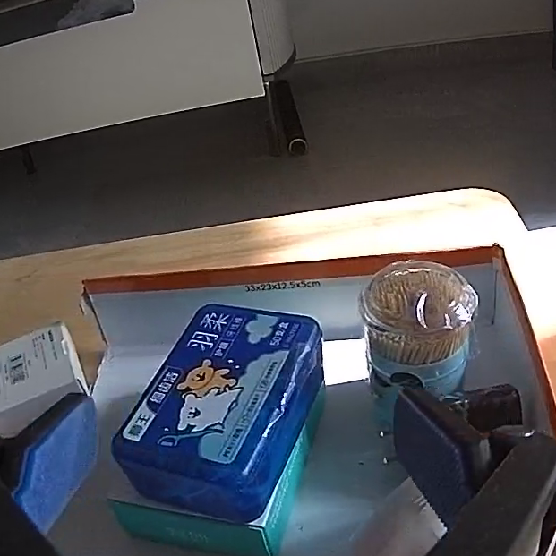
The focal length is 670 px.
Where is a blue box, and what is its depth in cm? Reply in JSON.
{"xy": [207, 441], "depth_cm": 23.2}
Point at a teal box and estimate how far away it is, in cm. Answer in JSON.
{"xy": [142, 517], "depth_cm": 25.5}
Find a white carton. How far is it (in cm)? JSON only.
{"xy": [28, 372], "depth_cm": 34.0}
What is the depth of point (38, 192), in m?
1.459
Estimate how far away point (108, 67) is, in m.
1.152
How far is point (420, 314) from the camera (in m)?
0.257
